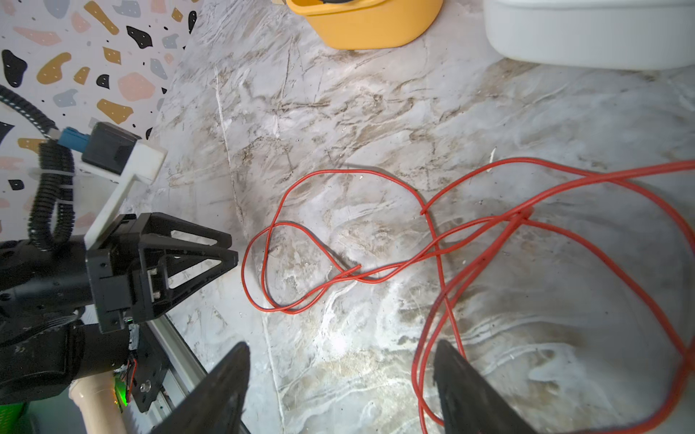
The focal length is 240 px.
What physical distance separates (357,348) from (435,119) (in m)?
0.20

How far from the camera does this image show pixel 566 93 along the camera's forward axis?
6.85 inches

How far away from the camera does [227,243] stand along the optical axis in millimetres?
285

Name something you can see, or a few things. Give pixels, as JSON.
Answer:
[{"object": "wire", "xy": [338, 172]}]

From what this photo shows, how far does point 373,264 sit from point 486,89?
0.17 meters

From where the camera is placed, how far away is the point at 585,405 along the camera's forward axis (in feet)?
0.46

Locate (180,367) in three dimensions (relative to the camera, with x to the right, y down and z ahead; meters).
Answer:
(-0.206, 0.184, 0.313)

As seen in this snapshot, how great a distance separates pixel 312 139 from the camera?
0.28m

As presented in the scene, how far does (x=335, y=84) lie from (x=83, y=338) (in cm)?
44.1

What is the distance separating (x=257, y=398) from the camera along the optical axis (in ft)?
0.82

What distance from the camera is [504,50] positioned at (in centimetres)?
18.9

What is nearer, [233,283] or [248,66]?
[233,283]

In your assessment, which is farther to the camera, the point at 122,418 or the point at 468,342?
the point at 122,418

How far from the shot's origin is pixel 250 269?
0.29 metres

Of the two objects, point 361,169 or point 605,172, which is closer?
point 605,172

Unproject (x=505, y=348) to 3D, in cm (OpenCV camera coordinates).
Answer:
(10.9, 8.3, 16.2)

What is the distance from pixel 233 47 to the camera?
1.353 ft

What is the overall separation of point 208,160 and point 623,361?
46.7cm
